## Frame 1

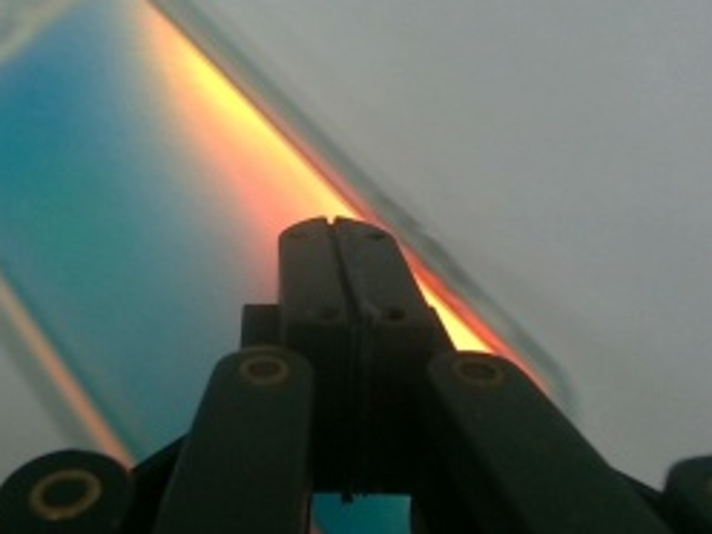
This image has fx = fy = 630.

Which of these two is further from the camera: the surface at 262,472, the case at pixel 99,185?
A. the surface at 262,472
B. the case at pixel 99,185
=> B.
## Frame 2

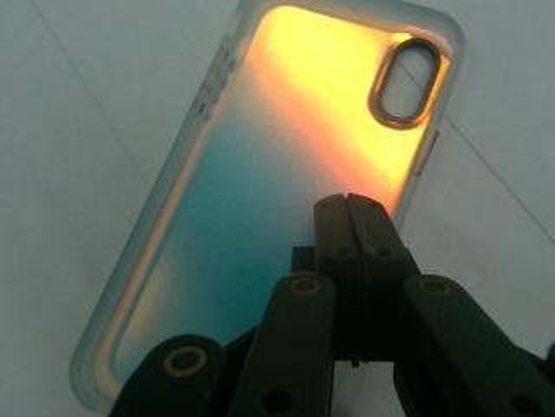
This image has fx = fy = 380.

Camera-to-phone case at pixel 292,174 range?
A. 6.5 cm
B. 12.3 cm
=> B.
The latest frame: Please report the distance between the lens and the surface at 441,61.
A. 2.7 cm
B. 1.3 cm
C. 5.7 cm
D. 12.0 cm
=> D.
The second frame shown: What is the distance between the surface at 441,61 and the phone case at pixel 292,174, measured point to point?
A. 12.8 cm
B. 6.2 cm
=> B.
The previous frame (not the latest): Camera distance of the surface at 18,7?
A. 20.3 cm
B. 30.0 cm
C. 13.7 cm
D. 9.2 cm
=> C.
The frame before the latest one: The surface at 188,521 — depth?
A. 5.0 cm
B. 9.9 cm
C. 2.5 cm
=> A.
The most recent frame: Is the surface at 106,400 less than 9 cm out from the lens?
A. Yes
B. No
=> B.
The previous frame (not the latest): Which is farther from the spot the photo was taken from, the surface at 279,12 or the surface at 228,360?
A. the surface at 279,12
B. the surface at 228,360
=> A.
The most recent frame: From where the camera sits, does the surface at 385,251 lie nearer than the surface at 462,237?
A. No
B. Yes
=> B.
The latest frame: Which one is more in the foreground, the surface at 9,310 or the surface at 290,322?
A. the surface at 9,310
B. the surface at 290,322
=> B.
